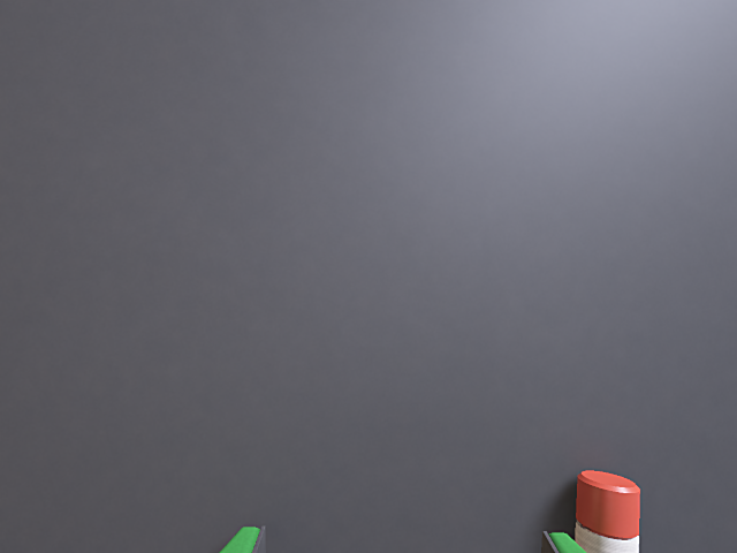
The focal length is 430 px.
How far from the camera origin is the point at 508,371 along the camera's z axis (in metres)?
0.128

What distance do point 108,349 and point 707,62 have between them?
208 millimetres

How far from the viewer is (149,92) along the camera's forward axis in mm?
123

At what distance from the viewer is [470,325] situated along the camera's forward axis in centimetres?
12.8

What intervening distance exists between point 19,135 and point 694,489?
0.719 ft

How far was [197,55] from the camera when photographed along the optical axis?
126 mm

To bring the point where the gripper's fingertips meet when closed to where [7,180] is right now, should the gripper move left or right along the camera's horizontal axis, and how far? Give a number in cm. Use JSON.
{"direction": "left", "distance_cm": 10.6}

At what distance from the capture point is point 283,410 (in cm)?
11.9

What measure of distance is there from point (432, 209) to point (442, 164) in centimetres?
1.4

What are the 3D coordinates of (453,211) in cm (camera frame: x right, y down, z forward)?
(2.5, -2.0, 13.1)

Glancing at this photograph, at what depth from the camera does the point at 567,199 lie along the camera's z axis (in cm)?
13.6

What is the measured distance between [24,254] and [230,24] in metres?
0.086

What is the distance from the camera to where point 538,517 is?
0.408 ft

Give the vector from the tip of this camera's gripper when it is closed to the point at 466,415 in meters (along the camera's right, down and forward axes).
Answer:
(0.019, -0.028, 0.014)

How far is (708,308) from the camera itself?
138 millimetres

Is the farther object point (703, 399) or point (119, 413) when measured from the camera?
point (703, 399)

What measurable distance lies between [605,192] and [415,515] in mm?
113

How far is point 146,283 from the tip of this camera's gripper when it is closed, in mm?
96

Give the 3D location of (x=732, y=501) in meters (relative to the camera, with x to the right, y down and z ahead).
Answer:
(0.111, 0.068, 0.132)

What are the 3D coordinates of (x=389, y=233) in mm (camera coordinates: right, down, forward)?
(6, -13, 128)

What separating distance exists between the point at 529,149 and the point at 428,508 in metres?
0.111

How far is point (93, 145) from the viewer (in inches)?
4.73
